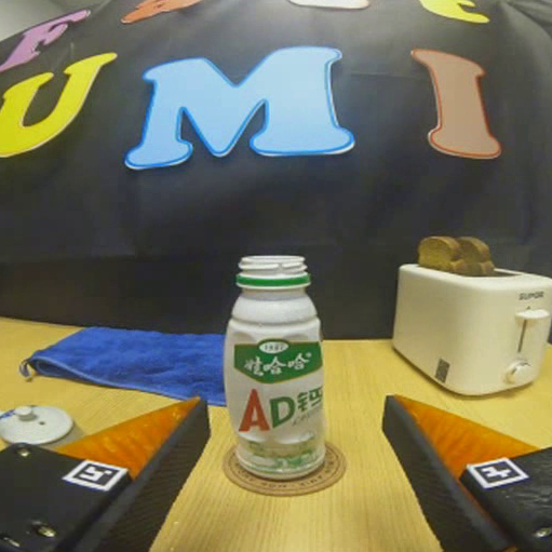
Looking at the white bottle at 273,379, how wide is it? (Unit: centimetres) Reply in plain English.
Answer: To fit around the white bottle at 273,379, the fingers should spread 5.7 cm.
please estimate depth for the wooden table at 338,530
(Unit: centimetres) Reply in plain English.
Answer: Measured from the camera, the wooden table at 338,530 is 14.6 cm away.
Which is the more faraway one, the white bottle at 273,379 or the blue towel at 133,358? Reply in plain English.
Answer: Of the white bottle at 273,379 and the blue towel at 133,358, the one farther from the camera is the blue towel.
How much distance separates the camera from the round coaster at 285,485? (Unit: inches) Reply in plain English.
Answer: The round coaster at 285,485 lies at roughly 7.7 in from the camera.
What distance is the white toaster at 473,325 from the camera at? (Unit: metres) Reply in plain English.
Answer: The white toaster at 473,325 lies at roughly 0.278 m from the camera.
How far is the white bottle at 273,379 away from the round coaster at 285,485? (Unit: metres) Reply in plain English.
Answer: The vector from the white bottle at 273,379 to the round coaster at 285,485 has a length of 0.103 m.
